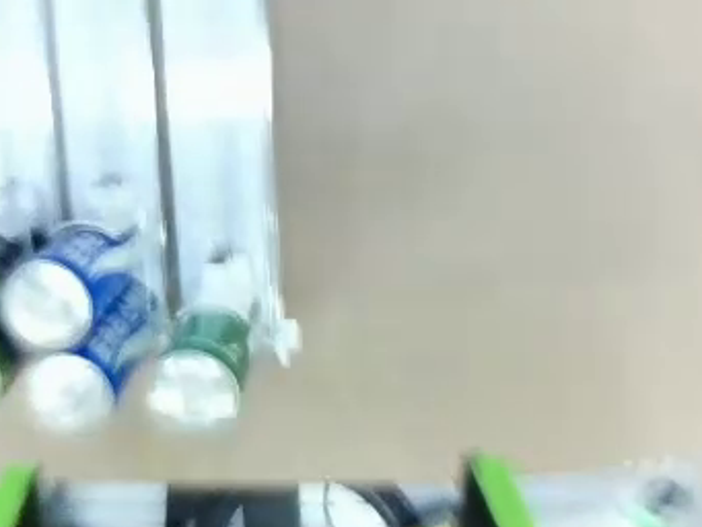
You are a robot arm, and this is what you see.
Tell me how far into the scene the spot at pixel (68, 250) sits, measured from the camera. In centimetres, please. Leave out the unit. 39
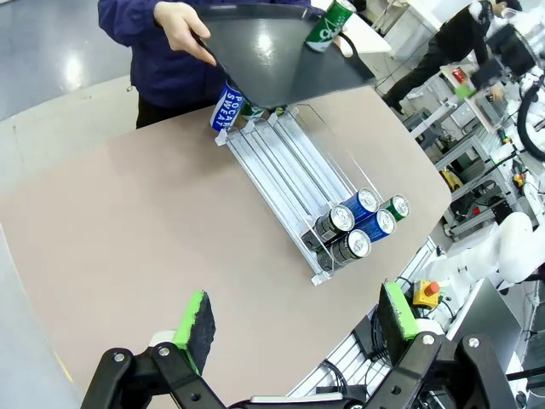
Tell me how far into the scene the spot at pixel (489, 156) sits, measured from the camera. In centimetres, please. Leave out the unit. 173
